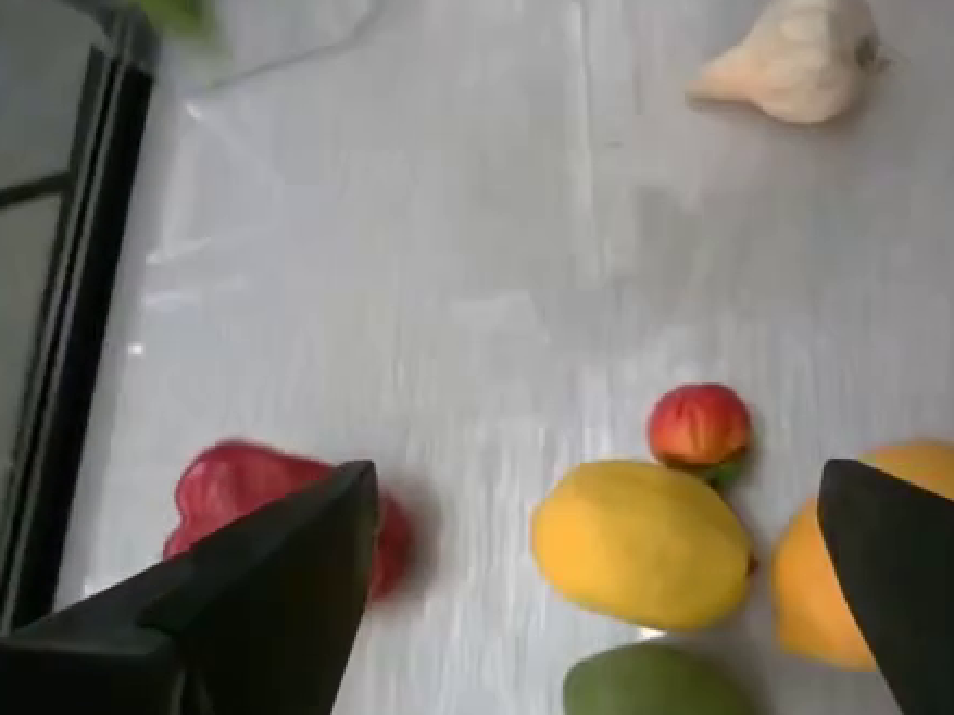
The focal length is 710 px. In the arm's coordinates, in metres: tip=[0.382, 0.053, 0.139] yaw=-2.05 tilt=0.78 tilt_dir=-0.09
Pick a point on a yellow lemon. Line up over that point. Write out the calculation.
Yellow lemon: at (642, 548)
Spot straight below the gripper: (697, 560)
Offset right in the image ~ -0.014 m
Offset up in the image ~ 0.004 m
Image right, in the arm's axes = (cos(yaw), sin(yaw)) = (cos(-2.05), sin(-2.05)) = (-0.461, -0.887)
Image up, in the arm's axes = (-sin(yaw), cos(yaw)) = (0.887, -0.461)
Move = offset right * image right + offset up * image up = -0.014 * (-0.461, -0.887) + 0.004 * (0.887, -0.461) = (0.010, 0.011) m
Goal = tip + move = (0.382, 0.053) + (0.010, 0.011) = (0.392, 0.064) m
Length of the move = sqrt(0.010**2 + 0.011**2) = 0.015 m
Lined up to begin with (within 0.02 m)? 0.015 < 0.02, so yes
